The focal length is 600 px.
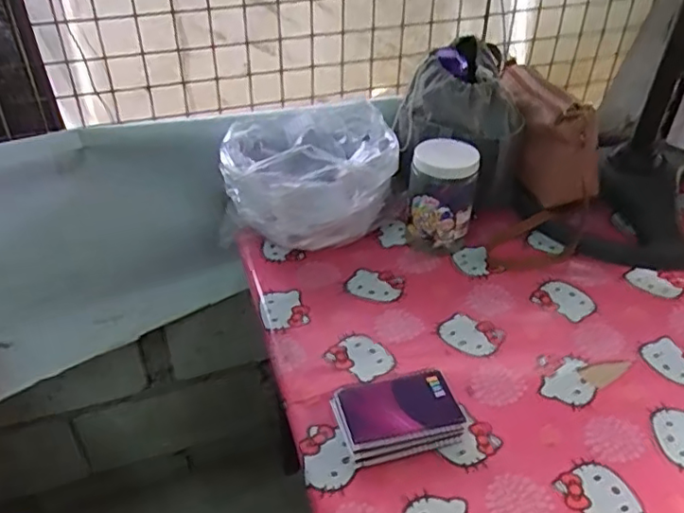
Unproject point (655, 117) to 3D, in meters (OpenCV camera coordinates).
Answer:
(0.501, -0.222, 0.977)

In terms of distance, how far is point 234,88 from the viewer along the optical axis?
3.352ft

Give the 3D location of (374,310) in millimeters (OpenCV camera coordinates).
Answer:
(45, 77, 859)

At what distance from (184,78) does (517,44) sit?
0.62m

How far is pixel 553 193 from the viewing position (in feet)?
3.30

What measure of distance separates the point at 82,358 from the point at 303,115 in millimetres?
580

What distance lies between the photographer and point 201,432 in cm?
135.4

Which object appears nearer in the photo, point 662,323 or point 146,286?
point 662,323

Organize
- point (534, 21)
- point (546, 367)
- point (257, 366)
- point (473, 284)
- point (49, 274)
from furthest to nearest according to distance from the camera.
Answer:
point (257, 366), point (534, 21), point (49, 274), point (473, 284), point (546, 367)

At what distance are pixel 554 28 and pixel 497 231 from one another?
0.44 metres

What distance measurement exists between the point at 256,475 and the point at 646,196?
3.342ft

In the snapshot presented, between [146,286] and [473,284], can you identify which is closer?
[473,284]

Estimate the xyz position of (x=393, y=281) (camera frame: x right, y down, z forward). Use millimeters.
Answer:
(76, 37, 903)

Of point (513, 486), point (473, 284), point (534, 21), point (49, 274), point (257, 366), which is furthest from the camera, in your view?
point (257, 366)

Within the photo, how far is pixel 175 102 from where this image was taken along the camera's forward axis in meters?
1.01

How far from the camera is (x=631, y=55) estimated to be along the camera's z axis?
1178 millimetres

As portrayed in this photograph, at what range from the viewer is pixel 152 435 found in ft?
4.29

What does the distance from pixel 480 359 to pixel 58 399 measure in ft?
2.68

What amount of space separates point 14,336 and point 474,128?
0.83 m

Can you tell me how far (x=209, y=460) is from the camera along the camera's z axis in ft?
4.61

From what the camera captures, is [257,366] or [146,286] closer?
[146,286]

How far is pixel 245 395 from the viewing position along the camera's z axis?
52.67 inches

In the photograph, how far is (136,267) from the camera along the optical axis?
43.46 inches
